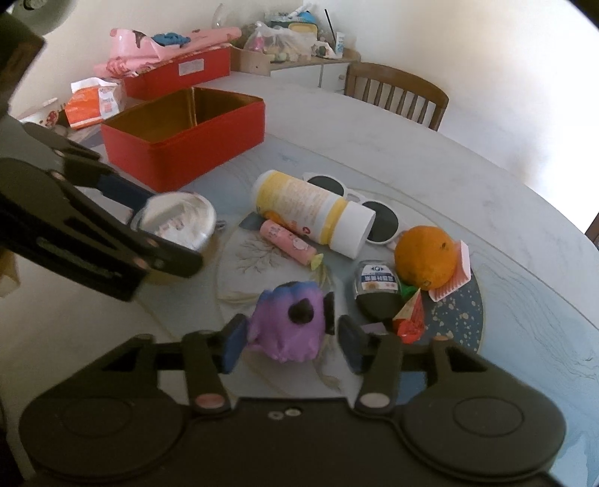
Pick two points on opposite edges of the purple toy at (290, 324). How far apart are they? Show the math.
Real size ≈ 3.9 cm
Edges: (290, 282), (290, 360)
Apparent size = 360 − 282 = 78 px
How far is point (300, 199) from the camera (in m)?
0.224
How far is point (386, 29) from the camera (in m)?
0.837
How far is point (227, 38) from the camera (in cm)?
55.1
